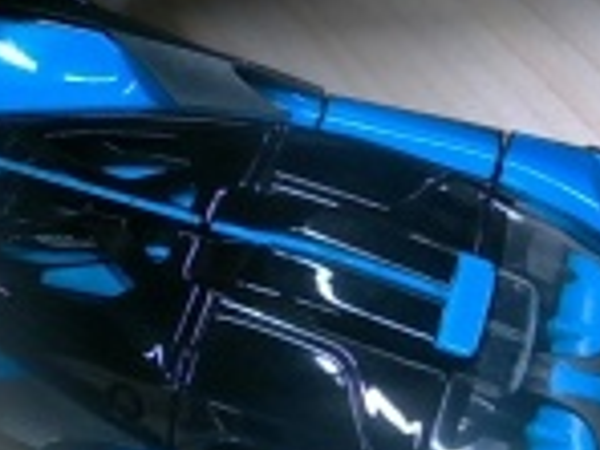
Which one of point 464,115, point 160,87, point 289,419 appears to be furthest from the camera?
point 464,115

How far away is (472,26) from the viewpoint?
0.16 meters

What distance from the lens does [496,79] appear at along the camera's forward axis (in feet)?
0.50

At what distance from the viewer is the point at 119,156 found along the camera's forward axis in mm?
108

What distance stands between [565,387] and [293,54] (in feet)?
0.27

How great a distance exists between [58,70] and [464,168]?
5.6cm

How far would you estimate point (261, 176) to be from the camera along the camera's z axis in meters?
0.10

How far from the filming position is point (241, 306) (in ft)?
0.31

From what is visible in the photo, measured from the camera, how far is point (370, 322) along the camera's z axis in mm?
92

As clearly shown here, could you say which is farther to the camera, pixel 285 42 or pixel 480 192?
pixel 285 42

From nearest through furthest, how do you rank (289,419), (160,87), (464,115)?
(289,419) → (160,87) → (464,115)

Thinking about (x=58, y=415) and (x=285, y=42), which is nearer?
(x=58, y=415)

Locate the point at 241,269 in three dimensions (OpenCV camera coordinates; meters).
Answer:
(-0.006, 0.005, 0.095)

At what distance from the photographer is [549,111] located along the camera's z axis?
0.15 m

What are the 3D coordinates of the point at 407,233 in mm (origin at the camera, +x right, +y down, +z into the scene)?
(12, 1, 98)

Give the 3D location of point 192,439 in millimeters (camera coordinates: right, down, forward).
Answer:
(-11, 22, 93)

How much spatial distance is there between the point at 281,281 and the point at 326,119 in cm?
2.9

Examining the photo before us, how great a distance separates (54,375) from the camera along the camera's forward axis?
0.315 ft

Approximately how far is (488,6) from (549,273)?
0.07 m

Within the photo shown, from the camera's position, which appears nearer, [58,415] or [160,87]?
[58,415]

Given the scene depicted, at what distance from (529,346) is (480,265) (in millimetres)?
10

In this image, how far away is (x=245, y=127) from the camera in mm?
109
